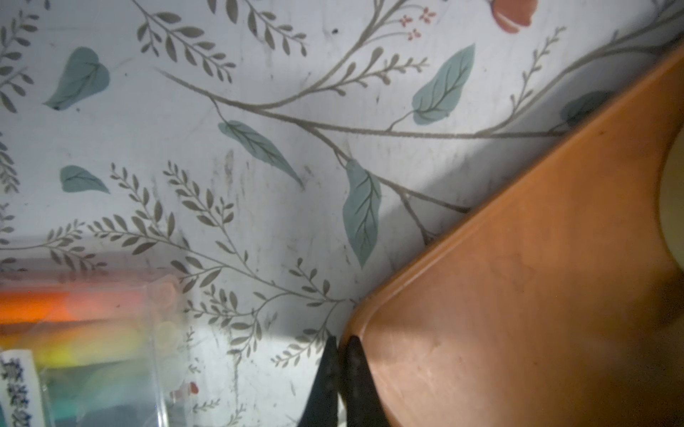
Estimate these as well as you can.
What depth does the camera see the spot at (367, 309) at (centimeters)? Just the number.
9.4
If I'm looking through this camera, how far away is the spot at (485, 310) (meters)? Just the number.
0.094
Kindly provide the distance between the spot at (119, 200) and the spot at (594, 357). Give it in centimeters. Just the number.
20.4
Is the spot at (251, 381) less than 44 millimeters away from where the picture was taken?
no
